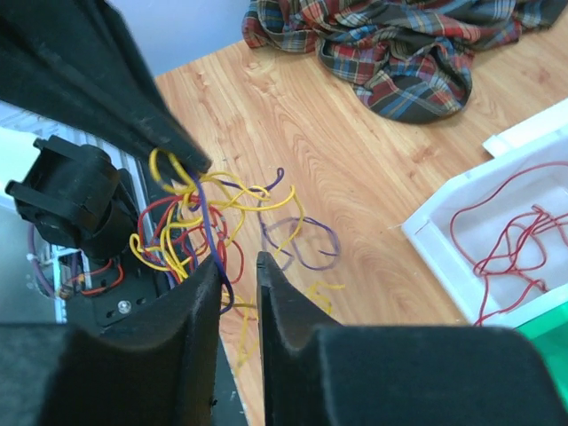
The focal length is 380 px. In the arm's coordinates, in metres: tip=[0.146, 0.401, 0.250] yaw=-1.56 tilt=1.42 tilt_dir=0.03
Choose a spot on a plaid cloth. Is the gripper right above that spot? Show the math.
Plaid cloth: pixel (397, 46)
Going straight down, the gripper lands at: (298, 365)
Gap right in the image: about 0.147 m
Gap up in the image: about 0.353 m
Image right, in the arm's axes = (cos(yaw), sin(yaw)) = (cos(-1.56), sin(-1.56)) = (0.011, -1.000)
Image up, in the arm's axes = (-sin(yaw), cos(yaw)) = (1.000, 0.011)
Move = gap right * image right + gap up * image up = 0.147 * (0.011, -1.000) + 0.353 * (1.000, 0.011) = (0.355, -0.143) m
New position = tip + move = (0.146, 0.401) + (0.355, -0.143) = (0.501, 0.258) m
Length of the move = sqrt(0.355^2 + (-0.143)^2) = 0.383 m
Lined up (within 0.02 m)? 0.383 >= 0.02, so no
